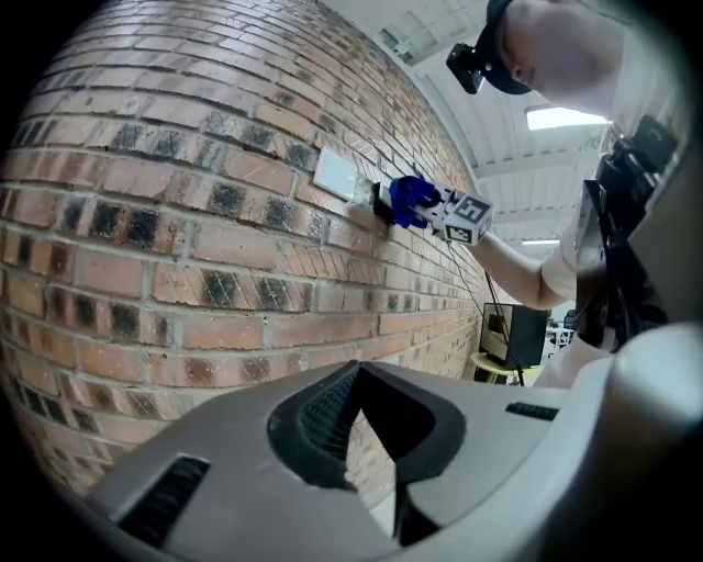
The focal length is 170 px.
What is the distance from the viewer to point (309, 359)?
0.906ft

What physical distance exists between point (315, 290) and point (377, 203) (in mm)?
251

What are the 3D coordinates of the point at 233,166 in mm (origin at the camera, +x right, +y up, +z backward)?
(-175, 165, -182)

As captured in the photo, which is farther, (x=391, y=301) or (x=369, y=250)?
(x=391, y=301)

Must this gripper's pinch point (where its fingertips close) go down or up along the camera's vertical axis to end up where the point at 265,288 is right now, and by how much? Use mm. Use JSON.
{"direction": "up", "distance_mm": 41}

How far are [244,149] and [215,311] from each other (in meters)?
0.242

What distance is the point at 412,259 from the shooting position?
0.494 meters

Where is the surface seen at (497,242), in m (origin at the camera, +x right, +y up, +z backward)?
(0.317, 0.083, -0.296)

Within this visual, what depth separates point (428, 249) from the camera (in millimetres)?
576

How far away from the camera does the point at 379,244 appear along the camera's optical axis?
0.390 meters

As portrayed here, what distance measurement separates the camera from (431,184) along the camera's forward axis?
0.292 metres

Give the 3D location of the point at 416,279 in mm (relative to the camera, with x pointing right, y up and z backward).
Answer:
(203, 0, -514)

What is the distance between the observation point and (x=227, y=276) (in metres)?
0.193

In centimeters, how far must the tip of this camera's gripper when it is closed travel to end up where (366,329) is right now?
26.6

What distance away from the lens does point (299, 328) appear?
26.4 centimetres

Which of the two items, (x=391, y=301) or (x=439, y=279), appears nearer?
(x=391, y=301)

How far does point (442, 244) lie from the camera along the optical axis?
0.672 m

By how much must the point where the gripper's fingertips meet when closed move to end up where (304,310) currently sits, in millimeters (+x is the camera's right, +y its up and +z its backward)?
(-90, 2, -160)

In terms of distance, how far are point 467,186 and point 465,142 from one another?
2.688 ft

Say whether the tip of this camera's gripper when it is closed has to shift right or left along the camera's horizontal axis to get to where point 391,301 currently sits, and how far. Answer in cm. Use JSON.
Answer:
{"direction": "right", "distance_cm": 9.2}

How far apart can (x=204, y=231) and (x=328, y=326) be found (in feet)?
0.822

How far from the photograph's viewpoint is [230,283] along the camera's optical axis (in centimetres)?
19.5

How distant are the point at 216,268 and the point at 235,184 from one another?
12.2 centimetres

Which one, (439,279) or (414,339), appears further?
(439,279)

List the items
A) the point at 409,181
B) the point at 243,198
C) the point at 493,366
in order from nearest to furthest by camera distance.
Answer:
the point at 243,198, the point at 409,181, the point at 493,366

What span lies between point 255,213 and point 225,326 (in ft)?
0.544

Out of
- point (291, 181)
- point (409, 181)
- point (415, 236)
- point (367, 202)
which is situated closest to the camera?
point (291, 181)
